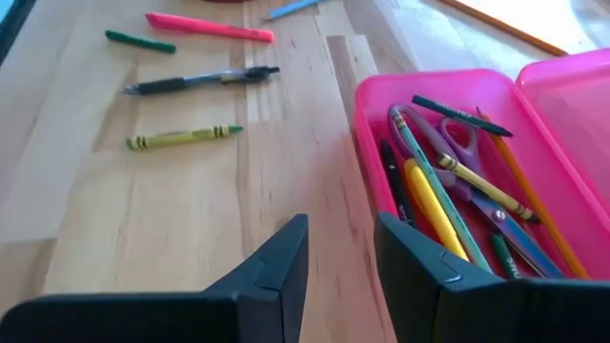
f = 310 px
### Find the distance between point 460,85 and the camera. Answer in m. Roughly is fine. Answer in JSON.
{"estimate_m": 0.27}

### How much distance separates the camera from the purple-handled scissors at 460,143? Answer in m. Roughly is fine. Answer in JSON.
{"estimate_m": 0.26}

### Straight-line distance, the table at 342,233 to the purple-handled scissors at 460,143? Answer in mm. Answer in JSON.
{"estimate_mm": 132}

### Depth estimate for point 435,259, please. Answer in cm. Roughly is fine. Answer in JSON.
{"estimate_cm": 7}

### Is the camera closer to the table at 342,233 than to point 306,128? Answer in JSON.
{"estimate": true}

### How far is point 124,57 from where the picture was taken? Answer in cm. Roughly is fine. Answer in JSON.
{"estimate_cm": 30}

